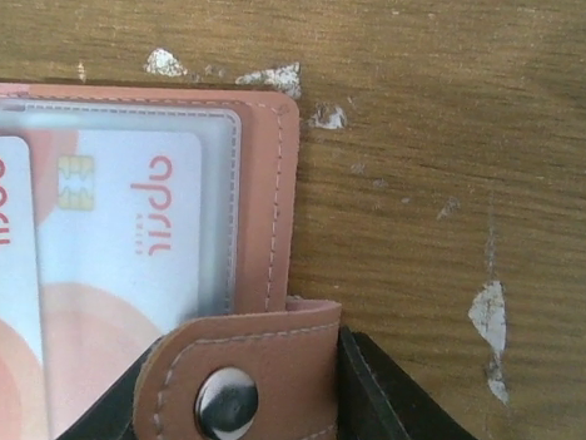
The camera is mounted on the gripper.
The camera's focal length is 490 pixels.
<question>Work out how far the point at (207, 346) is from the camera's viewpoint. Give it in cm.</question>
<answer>6.9</answer>
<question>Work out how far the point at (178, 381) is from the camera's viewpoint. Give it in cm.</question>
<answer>6.7</answer>
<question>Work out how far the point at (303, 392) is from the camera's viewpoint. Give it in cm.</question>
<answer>8.3</answer>
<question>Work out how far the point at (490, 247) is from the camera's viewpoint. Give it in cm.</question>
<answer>9.3</answer>
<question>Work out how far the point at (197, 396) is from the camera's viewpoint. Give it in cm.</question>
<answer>6.9</answer>
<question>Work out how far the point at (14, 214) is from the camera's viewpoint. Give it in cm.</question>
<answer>9.7</answer>
